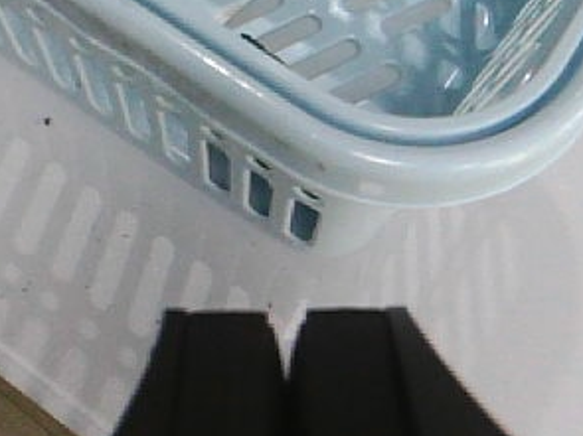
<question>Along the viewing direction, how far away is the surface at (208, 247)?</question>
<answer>about 41.4 centimeters</answer>
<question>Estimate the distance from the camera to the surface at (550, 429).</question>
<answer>about 40.6 centimeters</answer>
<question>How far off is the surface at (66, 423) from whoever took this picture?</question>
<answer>about 38.8 centimeters</answer>
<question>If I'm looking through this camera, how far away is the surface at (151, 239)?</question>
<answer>about 41.3 centimeters</answer>
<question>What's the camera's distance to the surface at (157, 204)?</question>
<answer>about 41.8 centimeters</answer>
